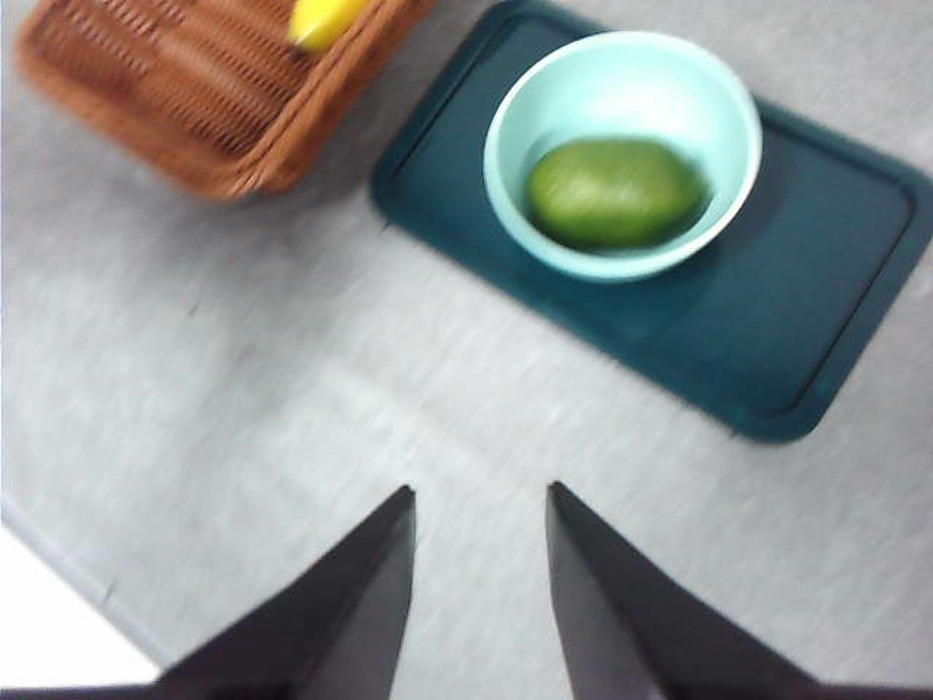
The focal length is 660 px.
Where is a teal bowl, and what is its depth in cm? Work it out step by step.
Pixel: (728, 101)
Endpoints: (525, 249), (717, 57)
Apparent size = √((717 - 525)² + (249 - 57)²) = 272 px
Physical size ≈ 12.3 cm
Depth = focal length × physical size / apparent size = 660 × 12.3 / 272 = 29.8 cm
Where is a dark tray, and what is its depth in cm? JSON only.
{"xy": [847, 276], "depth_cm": 32.4}
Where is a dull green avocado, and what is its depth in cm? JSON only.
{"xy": [613, 191], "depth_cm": 30.2}
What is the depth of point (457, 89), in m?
0.39
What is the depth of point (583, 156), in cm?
30.7
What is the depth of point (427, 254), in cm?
36.8
